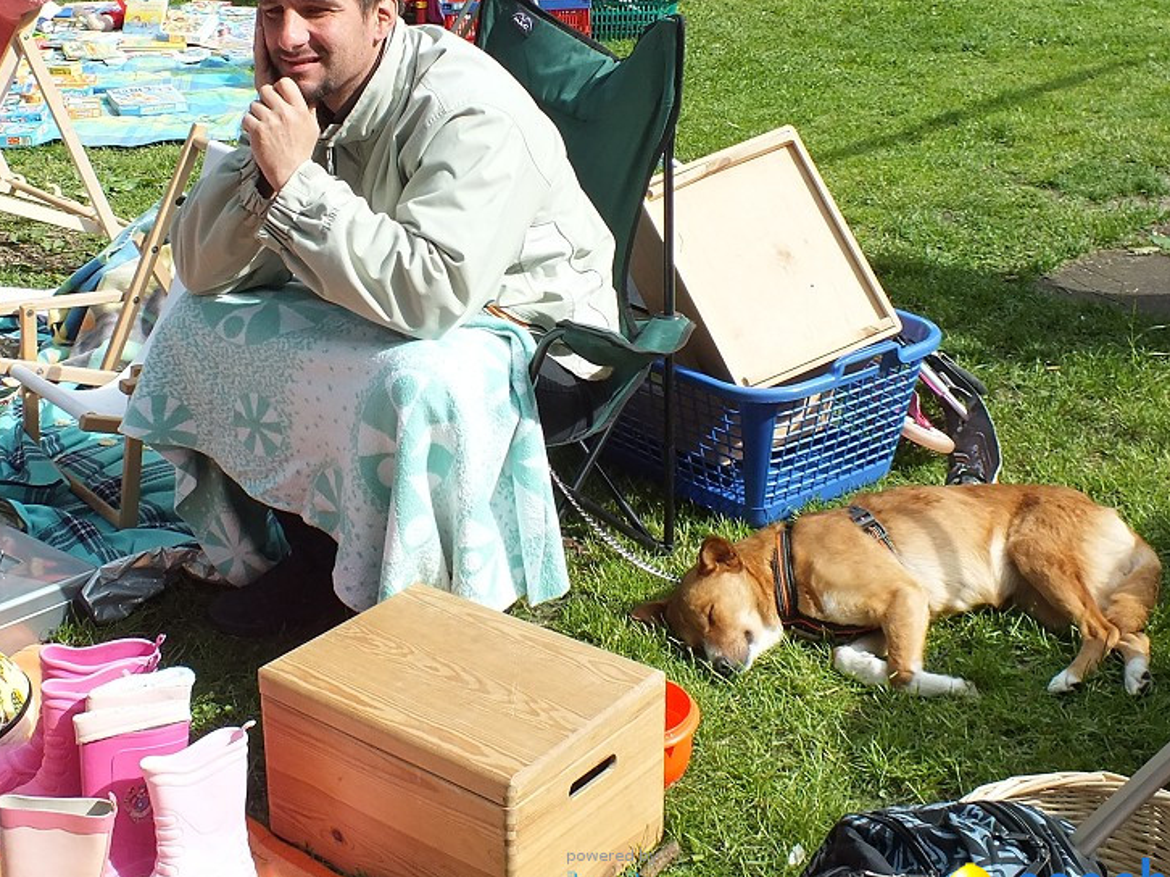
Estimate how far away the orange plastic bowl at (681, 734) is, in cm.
287.7
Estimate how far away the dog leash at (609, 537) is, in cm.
366.3
